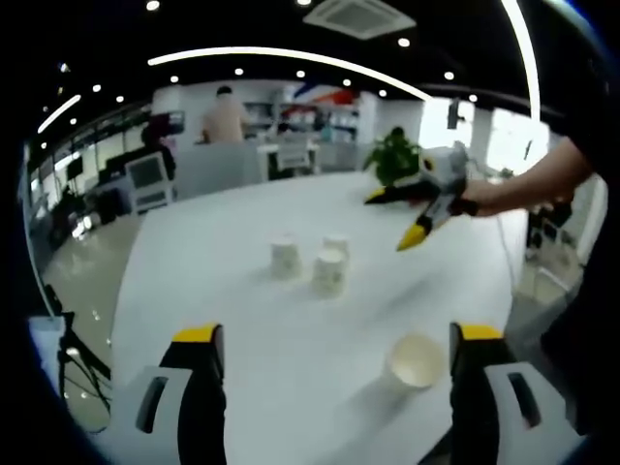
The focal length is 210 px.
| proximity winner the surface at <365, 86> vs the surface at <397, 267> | the surface at <397, 267> |
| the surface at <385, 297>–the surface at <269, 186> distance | 0.864 m |
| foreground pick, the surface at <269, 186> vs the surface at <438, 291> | the surface at <438, 291> |
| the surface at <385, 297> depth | 0.404 m |
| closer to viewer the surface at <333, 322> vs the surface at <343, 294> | the surface at <333, 322> |
